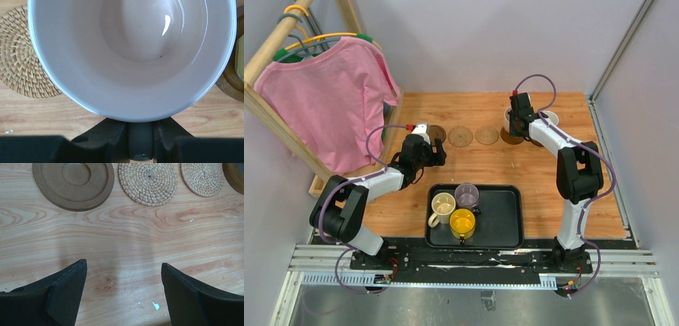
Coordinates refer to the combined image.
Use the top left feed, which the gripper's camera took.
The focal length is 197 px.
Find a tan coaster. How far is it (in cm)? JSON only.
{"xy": [16, 53], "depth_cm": 20.3}
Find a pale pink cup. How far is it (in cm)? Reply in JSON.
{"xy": [137, 28], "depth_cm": 13.0}
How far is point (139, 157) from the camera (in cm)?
9.7
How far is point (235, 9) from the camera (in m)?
0.084
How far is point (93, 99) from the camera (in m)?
0.094
